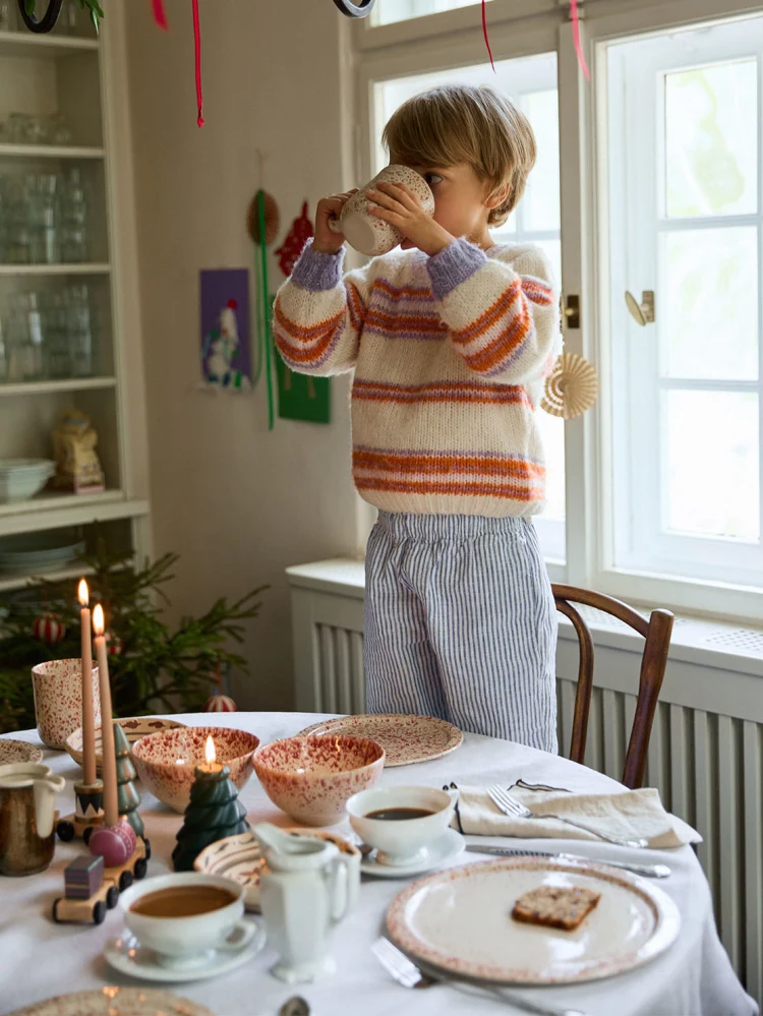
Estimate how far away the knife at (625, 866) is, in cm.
109.1
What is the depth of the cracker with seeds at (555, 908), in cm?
96.4
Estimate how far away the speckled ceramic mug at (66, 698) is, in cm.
143.4
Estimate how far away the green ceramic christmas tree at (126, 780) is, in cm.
114.9
